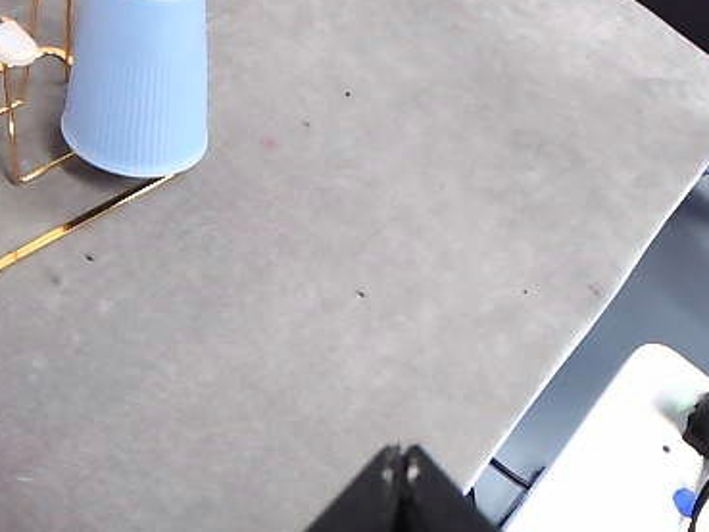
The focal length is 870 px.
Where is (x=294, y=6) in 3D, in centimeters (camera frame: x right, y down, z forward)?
(-4.7, -20.9, 71.6)

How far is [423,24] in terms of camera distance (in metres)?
0.757

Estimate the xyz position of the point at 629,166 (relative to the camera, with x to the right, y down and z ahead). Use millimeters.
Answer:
(231, -84, 727)

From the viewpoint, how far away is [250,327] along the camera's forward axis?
52.6cm

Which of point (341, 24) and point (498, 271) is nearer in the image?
point (498, 271)

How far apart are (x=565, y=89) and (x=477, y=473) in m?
0.390

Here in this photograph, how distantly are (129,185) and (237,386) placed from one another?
155 millimetres

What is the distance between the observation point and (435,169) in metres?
0.654

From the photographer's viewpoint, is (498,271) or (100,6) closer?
(100,6)

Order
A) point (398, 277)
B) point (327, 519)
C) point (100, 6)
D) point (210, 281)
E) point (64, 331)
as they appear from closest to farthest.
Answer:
point (327, 519), point (100, 6), point (64, 331), point (210, 281), point (398, 277)

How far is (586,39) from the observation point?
0.822 m

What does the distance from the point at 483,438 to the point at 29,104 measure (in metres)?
0.357

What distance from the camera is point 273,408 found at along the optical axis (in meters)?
0.499

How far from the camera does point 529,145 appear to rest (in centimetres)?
70.5

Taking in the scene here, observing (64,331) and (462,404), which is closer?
(64,331)

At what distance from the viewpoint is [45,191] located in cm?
54.1

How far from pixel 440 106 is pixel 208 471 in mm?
365

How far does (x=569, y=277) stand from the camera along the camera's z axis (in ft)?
2.064

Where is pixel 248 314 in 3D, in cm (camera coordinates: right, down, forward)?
(-6.4, 2.9, 53.1)

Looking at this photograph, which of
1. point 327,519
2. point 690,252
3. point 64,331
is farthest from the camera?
point 690,252

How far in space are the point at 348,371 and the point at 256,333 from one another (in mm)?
60

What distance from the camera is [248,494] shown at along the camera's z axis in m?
0.463
